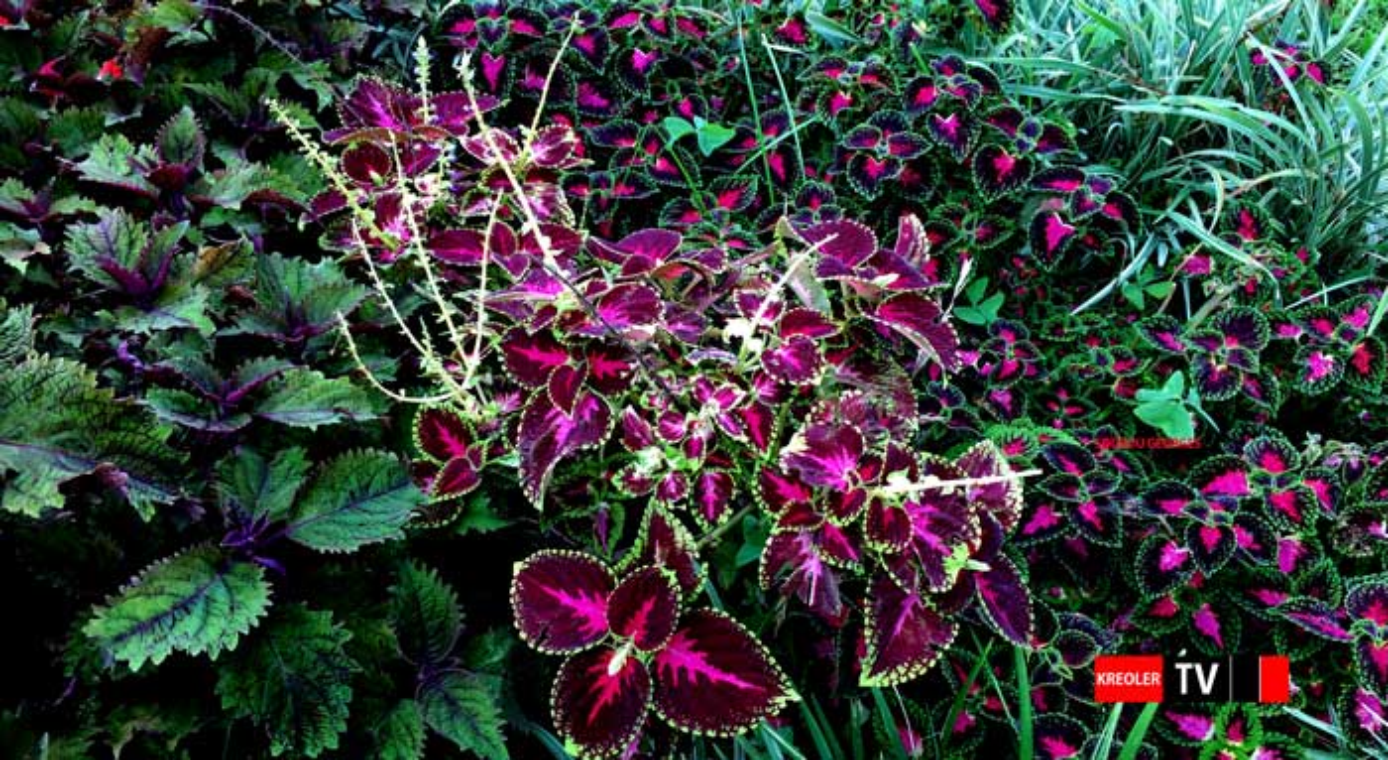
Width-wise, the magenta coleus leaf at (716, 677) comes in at 5.0 cm.
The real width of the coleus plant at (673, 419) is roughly 29.7 cm.
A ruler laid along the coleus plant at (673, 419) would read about 41.7 cm.
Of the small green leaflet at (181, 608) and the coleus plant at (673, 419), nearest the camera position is the small green leaflet.
